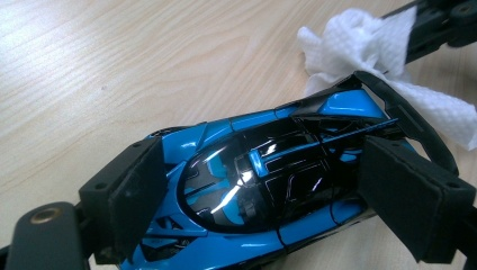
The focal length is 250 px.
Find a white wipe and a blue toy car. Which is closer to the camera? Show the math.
White wipe: at (361, 44), depth ~ 13.4 cm
Blue toy car: at (262, 167), depth ~ 9.3 cm
Compare the depths: 9.3 < 13.4
Answer: blue toy car
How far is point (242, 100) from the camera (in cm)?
15.8
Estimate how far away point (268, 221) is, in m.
0.091
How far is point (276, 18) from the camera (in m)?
0.217
